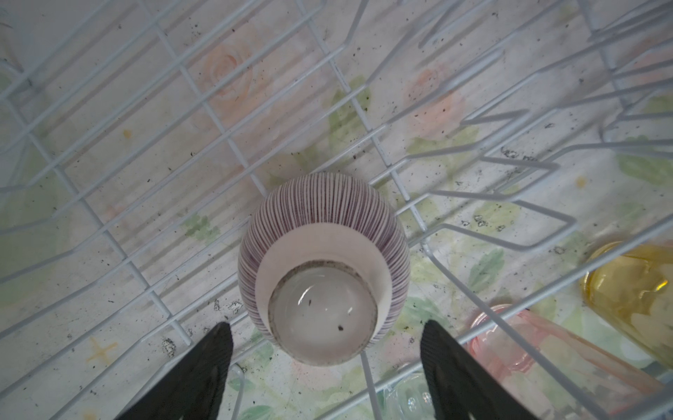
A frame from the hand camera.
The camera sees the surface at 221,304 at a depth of 19.8 cm.
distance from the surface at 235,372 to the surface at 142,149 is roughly 18.7 cm
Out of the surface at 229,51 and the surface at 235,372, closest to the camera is the surface at 229,51.
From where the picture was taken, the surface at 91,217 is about 17.8 cm away.
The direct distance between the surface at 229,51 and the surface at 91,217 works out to 15.6 cm.
